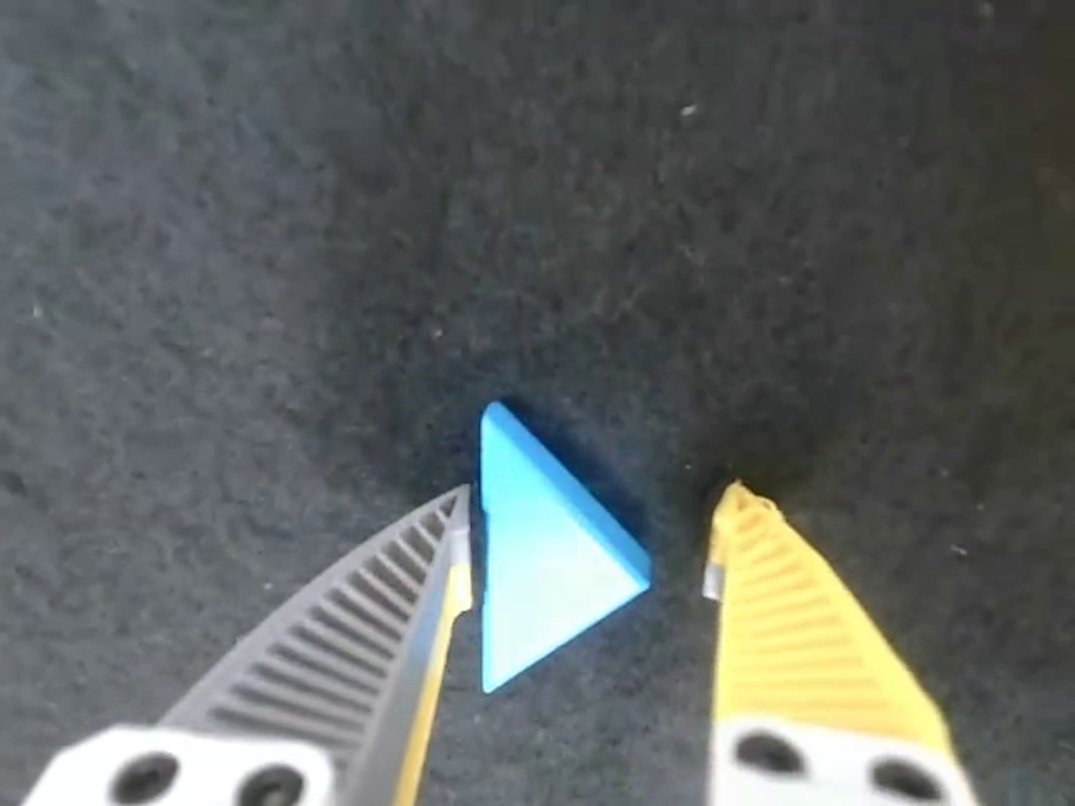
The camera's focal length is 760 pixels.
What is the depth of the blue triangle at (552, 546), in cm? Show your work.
Real span ≈ 2.2 cm
Opposite edges: (488, 547), (639, 546)
Apparent span = √((639 − 488)² + (547 − 546)²) = 151 px
Distance from the camera = focal length × real span ÷ apparent span = 760 × 2.2 ÷ 151 = 11.1 cm
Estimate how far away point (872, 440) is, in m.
0.107
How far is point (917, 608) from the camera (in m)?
0.119
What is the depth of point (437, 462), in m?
0.110
